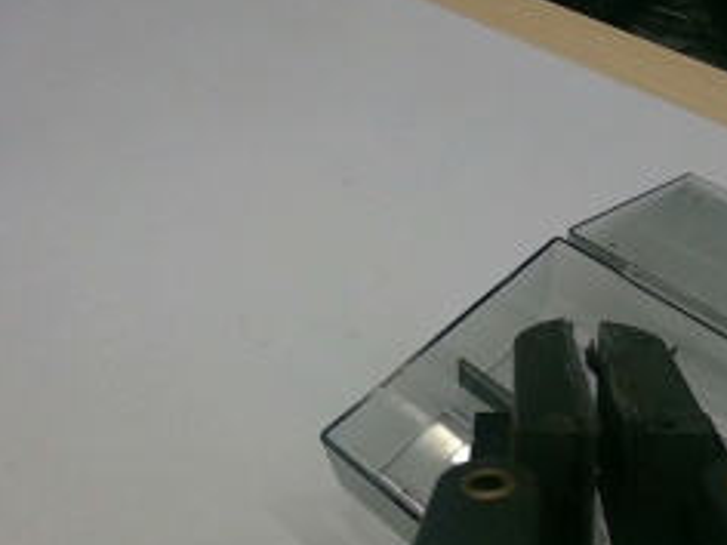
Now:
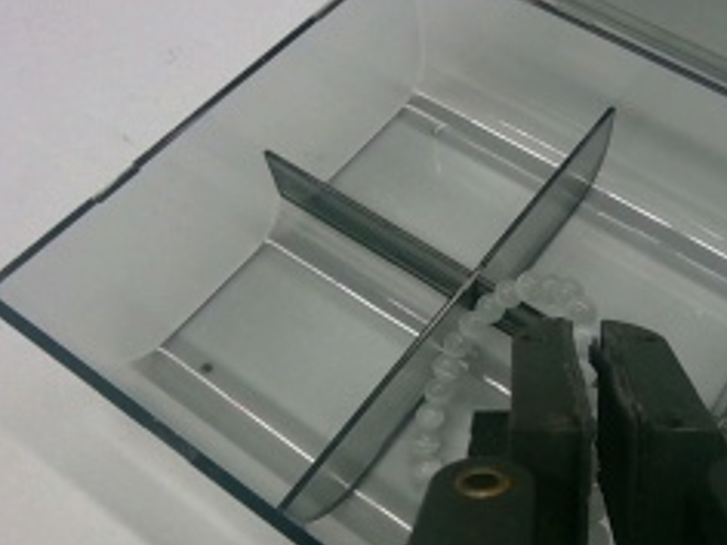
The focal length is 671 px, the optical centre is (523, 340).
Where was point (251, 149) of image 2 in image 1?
[454, 358]
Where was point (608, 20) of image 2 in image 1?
[676, 298]
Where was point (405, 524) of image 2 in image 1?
out of view
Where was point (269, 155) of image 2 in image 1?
[461, 360]
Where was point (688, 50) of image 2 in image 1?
[724, 321]
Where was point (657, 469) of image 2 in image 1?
on the gripper
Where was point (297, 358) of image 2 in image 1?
hidden
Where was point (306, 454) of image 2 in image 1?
out of view
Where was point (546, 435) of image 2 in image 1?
on the gripper
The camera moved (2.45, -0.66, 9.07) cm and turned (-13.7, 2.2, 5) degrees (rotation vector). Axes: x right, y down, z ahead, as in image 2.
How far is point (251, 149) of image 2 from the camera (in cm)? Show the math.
Match in image 1: (454, 358)
Lens distortion: small
With the camera's turn undone = (454, 358) rotated by (13.7, -2.2, -5) degrees = (421, 203)
Disparity in x = 421 − 251 = 170 px
Pixels from centre = 421 − 523 = -102 px
Depth = (focal length × move right − pixels from centre × move ahead) ÷ disparity = (671 × 2.45 − (-102) × 9.07) ÷ 170 = (1643.95 − (-925.14)) ÷ 170 = 2569.09 ÷ 170 = 15.1 cm
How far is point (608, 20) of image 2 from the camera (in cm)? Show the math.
Match in image 1: (676, 298)
Lens distortion: small
With the camera's turn undone = (676, 298) rotated by (13.7, -2.2, -5) degrees = (644, 120)
Disparity in y = 120 − 20 = 100 px
Pixels from centre = 120 − 340 = -220 px
Depth = (focal length × move down − pixels from centre × move ahead) ÷ disparity = (671 × (-0.66) − (-220) × 9.07) ÷ 100 = (-442.86 − (-1995.4)) ÷ 100 = 1552.54 ÷ 100 = 15.5 cm
